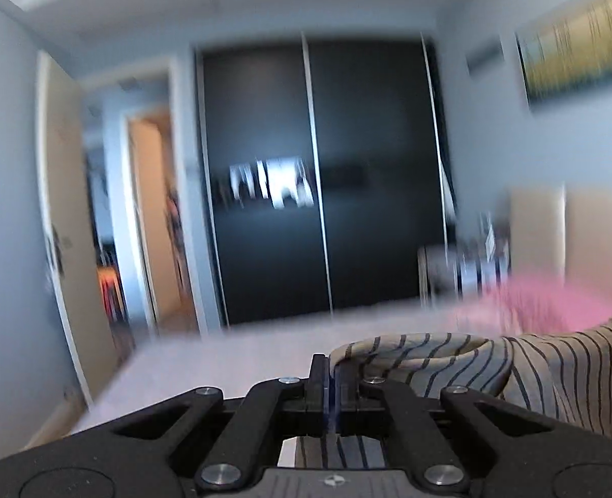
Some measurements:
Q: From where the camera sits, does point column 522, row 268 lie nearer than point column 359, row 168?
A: yes
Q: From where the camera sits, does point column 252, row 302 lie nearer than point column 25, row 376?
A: no
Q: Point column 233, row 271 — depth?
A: 2.47 m
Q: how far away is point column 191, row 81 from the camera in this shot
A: 2.19 m
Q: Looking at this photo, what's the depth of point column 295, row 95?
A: 2.29 m
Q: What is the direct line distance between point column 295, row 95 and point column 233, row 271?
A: 1.21 m
